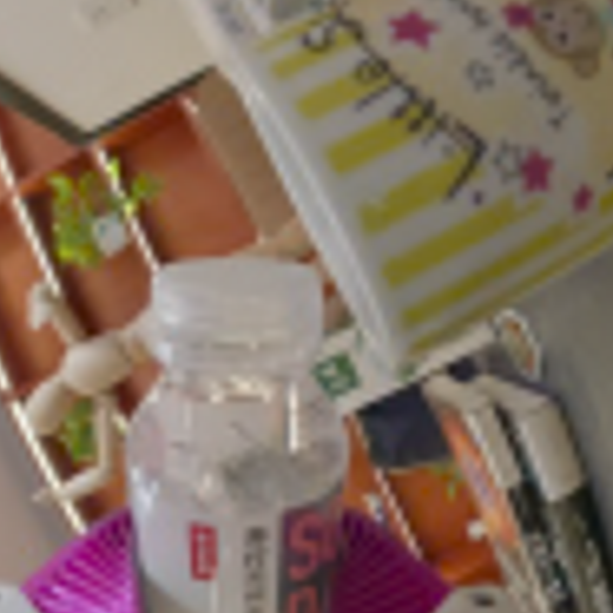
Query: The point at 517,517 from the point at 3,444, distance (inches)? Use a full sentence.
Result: The distance from the point at 517,517 to the point at 3,444 is 98.4 inches.
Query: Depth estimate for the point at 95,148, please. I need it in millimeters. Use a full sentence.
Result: The estimated depth of the point at 95,148 from the camera is 2218 millimeters.
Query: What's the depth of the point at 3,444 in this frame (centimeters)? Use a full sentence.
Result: The point at 3,444 lies at roughly 229.3 centimeters from the camera.
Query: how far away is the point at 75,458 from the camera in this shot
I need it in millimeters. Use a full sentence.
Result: Relative to the camera, the point at 75,458 sits at a depth of 2520 millimeters.
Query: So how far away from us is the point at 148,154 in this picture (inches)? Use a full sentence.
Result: The point at 148,154 appears at a camera distance of 94.8 inches.
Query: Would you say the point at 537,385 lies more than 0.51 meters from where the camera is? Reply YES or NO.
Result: NO
